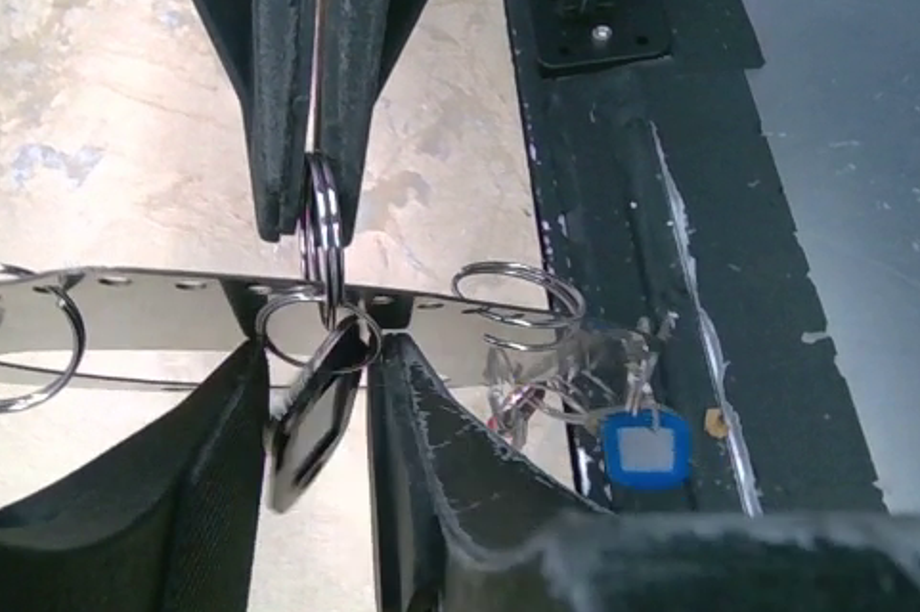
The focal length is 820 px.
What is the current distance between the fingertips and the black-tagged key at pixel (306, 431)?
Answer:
15 mm
